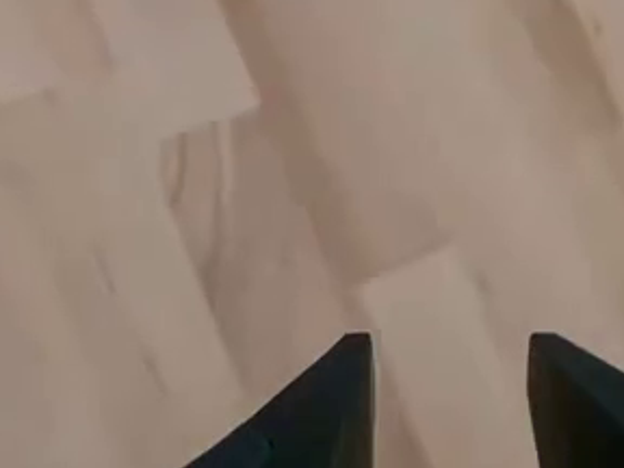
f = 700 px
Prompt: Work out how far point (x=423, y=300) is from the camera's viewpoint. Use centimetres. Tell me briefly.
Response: Somewhere near 26.3 cm.

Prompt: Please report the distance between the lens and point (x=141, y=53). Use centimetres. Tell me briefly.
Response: 28.1 cm, roughly.

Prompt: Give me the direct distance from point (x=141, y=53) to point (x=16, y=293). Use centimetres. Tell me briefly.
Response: It's about 10.1 cm.

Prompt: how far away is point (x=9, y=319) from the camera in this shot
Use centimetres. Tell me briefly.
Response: Depth: 25.4 cm.

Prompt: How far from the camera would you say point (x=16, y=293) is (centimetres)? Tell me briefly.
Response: Depth: 25.7 cm.

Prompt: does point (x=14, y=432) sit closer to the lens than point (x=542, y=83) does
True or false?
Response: true

